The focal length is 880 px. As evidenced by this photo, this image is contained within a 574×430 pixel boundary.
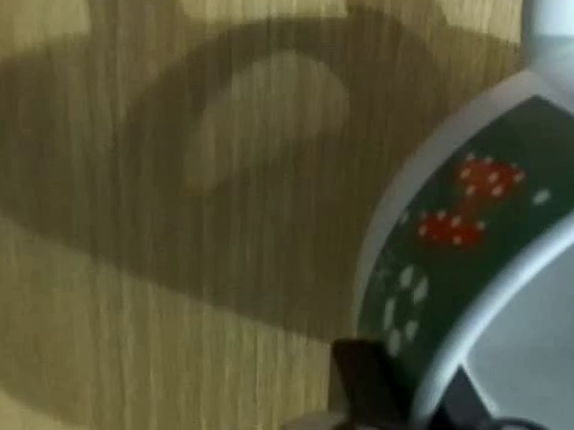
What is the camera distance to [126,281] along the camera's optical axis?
0.237 metres

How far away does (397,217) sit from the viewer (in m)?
0.170

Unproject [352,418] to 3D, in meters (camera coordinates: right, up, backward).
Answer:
(0.010, -0.032, -0.135)

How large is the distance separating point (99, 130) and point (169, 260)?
0.039 metres

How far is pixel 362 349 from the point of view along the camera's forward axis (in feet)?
0.522

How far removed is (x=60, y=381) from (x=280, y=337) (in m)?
0.065

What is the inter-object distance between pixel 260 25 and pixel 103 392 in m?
0.113

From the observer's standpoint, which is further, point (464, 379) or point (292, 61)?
point (292, 61)

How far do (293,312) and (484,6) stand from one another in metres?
0.091

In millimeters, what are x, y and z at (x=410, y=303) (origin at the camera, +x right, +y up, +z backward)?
(21, -16, -153)

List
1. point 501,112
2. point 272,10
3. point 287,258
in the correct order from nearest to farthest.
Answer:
point 501,112 → point 272,10 → point 287,258

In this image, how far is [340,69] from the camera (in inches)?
8.60

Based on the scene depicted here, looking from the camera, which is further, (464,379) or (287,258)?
(287,258)

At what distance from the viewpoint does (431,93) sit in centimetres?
22.1

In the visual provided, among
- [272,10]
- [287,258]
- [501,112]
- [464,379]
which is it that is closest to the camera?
[464,379]

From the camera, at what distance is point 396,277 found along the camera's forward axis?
0.161m

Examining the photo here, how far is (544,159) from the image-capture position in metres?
0.147

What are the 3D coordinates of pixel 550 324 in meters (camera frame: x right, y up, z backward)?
(0.068, -0.029, -0.229)

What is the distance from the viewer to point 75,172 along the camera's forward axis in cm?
22.5

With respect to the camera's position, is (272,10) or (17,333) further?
(17,333)

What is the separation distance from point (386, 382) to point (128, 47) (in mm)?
111

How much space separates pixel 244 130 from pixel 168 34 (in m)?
0.030

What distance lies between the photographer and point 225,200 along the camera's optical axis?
9.03 inches
